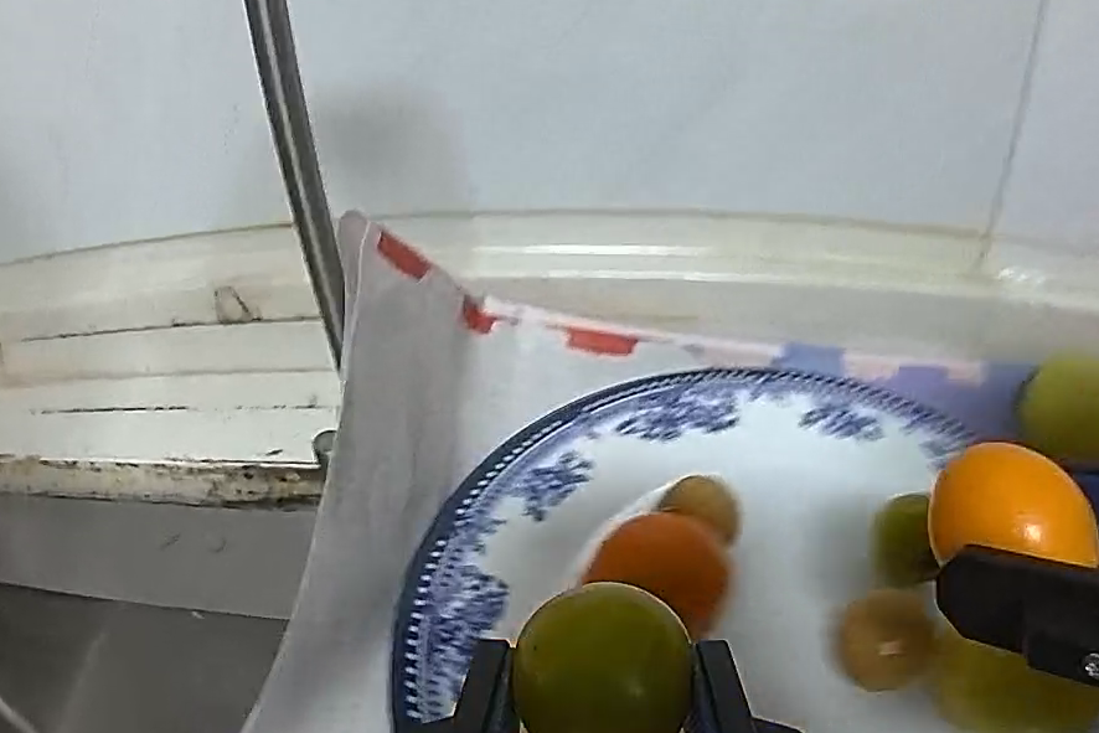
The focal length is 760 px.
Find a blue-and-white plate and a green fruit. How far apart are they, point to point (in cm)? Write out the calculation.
Blue-and-white plate: pixel (811, 452), depth ≈ 25.4 cm
Green fruit: pixel (605, 659), depth ≈ 10.7 cm
Gap across the image ≈ 7.9 cm
Depth gap = 25.4 - 10.7 = 14.7 cm
Total distance = √(gap across the image² + depth gap²) = √(7.9² + 14.7²) = 16.7 cm
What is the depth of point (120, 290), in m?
0.279
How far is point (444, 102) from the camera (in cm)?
23.6
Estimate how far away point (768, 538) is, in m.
0.233
